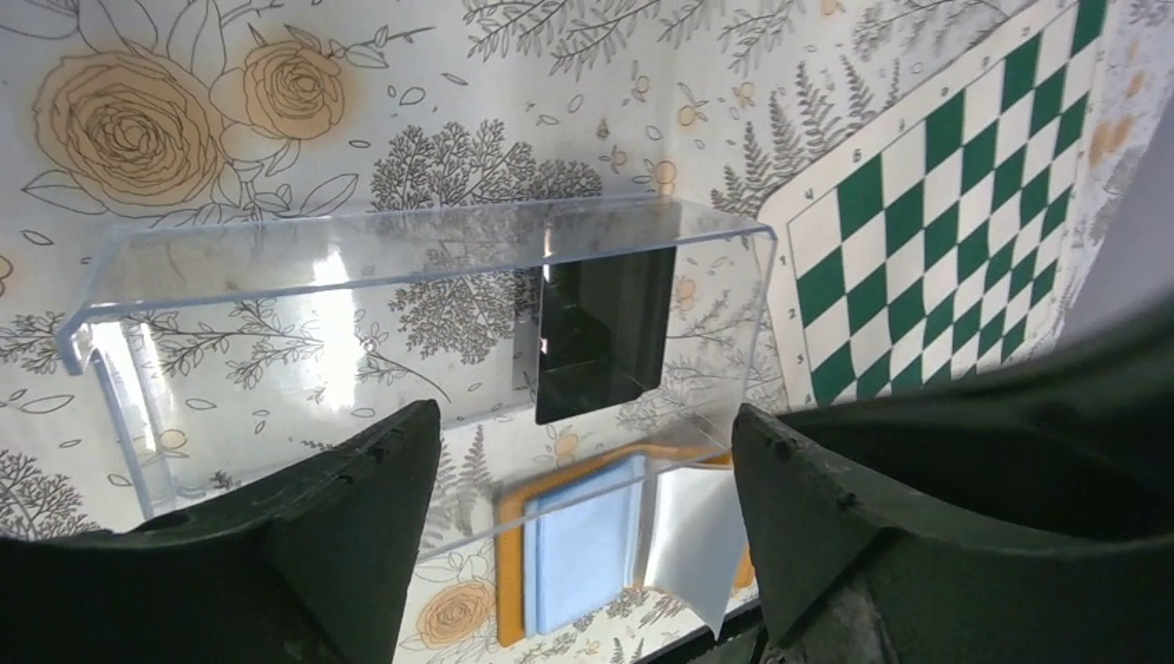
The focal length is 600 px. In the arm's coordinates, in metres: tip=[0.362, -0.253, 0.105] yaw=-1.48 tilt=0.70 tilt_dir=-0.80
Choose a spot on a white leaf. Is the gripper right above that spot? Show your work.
White leaf: pixel (54, 187)
Going straight down, the gripper lands at: (444, 297)
Gap right in the image ≈ -0.098 m
Gap up in the image ≈ 0.051 m
Image right, in the arm's axes = (cos(yaw), sin(yaw)) = (cos(-1.48), sin(-1.48)) = (0.091, -0.996)
Image up, in the arm's axes = (-sin(yaw), cos(yaw)) = (0.996, 0.091)
Move = gap right * image right + gap up * image up = -0.098 * (0.091, -0.996) + 0.051 * (0.996, 0.091) = (0.042, 0.102) m
Target = tip + move = (0.362, -0.253) + (0.042, 0.102) = (0.404, -0.151) m
Length of the move = sqrt(0.042^2 + 0.102^2) = 0.110 m
Lined up (within 0.02 m)? 0.110 >= 0.02, so no
